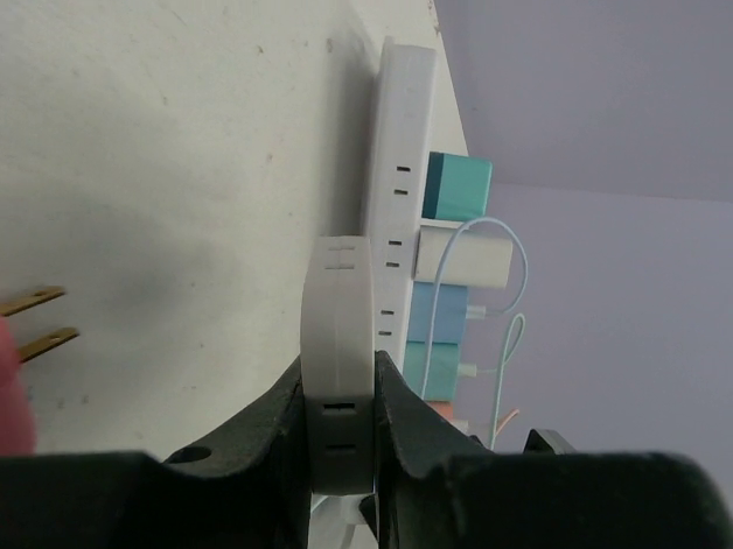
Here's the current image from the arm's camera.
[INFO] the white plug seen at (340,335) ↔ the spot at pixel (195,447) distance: 39 mm.
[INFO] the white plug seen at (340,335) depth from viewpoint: 103 mm.
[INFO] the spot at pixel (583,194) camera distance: 854 mm.
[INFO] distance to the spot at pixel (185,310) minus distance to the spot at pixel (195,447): 102 mm.
